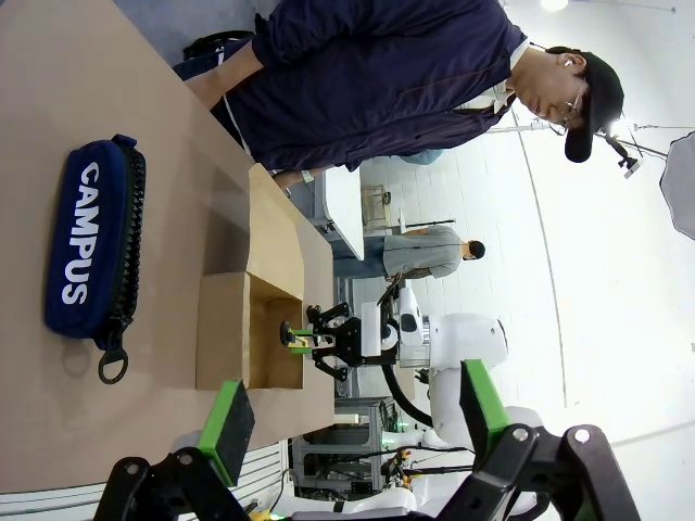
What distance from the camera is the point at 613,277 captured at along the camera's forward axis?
3.611 m

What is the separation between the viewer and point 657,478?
2.771 metres

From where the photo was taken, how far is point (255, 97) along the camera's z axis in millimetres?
737

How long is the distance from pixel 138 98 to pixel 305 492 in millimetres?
2772

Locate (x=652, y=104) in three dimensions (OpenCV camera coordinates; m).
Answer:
(3.685, -1.969, 3.447)

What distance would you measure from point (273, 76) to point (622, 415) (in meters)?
4.344

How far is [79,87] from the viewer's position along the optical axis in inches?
14.04

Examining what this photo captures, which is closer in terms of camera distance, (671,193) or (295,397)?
(295,397)

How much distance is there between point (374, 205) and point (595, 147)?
286.6 cm

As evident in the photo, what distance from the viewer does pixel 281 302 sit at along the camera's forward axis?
2.706 ft

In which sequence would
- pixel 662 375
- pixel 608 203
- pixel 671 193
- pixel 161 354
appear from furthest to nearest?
pixel 608 203, pixel 662 375, pixel 671 193, pixel 161 354

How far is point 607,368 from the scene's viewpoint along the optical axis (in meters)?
3.405

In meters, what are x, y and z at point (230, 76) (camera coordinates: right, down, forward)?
(-0.234, -0.379, 0.697)

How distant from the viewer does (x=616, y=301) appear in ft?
11.609

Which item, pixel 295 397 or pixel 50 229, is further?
pixel 295 397

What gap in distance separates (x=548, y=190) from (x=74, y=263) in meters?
4.668

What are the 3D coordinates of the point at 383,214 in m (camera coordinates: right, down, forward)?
(0.389, -0.576, 4.277)

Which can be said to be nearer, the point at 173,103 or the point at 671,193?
the point at 173,103

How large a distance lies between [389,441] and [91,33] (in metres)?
2.718

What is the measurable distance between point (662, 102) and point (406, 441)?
4.823 meters

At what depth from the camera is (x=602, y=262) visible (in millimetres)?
3702

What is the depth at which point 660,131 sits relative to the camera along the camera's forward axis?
3359 millimetres

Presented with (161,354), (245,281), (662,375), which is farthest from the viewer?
(662,375)
